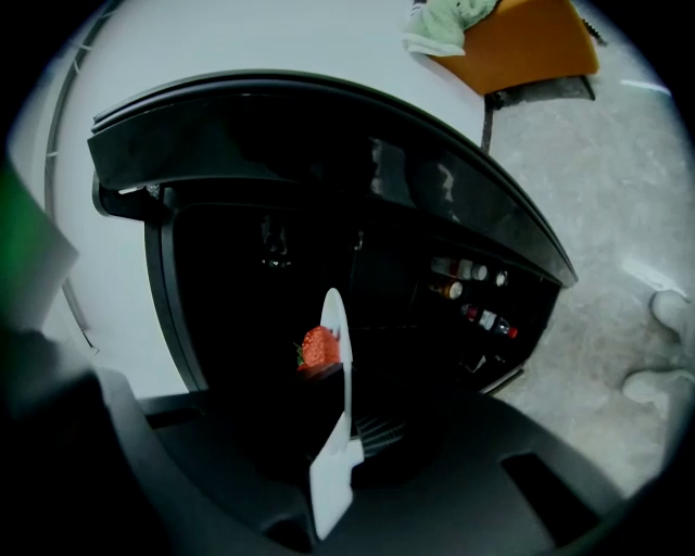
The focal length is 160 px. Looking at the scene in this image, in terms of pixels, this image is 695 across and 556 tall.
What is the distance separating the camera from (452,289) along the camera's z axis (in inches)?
16.41

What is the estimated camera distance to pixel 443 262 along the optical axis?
437 mm
